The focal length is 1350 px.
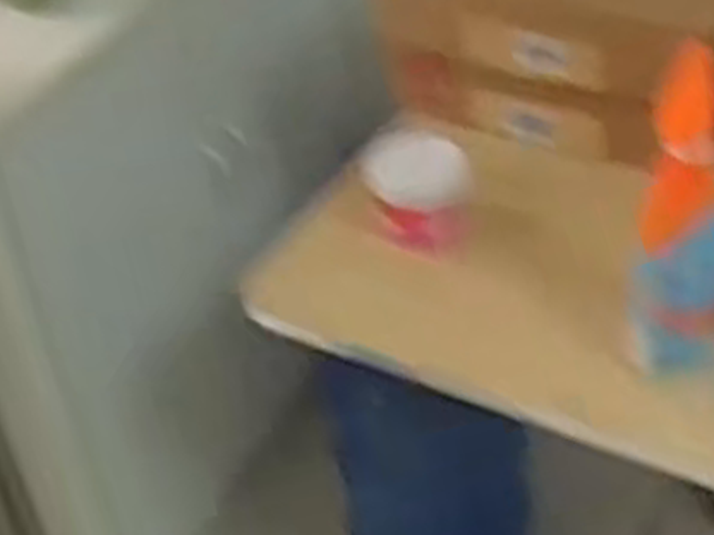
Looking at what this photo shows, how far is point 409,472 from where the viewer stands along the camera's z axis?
1.819 meters

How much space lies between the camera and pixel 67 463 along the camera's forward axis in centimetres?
162.7

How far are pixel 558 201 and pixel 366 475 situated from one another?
0.711 meters

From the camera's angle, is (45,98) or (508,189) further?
(45,98)

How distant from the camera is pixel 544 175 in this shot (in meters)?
1.231

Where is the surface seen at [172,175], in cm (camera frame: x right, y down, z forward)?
(-21.8, -10.9, 162.6)

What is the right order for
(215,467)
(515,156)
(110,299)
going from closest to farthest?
1. (515,156)
2. (110,299)
3. (215,467)

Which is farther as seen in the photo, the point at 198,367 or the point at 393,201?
the point at 198,367

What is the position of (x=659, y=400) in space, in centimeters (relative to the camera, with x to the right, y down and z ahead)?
(27.1, 11.9, 119.2)

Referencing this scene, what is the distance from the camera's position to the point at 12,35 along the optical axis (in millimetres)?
1490

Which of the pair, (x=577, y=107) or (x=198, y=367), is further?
(x=198, y=367)

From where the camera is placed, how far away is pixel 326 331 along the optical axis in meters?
1.237

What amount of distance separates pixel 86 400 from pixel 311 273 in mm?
468

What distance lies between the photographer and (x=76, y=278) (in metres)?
1.563

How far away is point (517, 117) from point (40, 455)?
0.679 metres

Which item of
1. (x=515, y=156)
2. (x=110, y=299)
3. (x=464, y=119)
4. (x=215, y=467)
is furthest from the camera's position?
(x=215, y=467)

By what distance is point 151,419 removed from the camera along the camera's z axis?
1.674 m

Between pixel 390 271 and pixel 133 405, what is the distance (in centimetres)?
52.9

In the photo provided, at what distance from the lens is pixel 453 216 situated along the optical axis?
124.1 centimetres

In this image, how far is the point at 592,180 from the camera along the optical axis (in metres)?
1.225

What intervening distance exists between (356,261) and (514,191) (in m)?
0.159

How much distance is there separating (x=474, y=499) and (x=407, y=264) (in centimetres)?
69.7

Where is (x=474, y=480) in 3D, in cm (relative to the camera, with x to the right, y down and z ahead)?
(16.1, 29.2, 184.6)
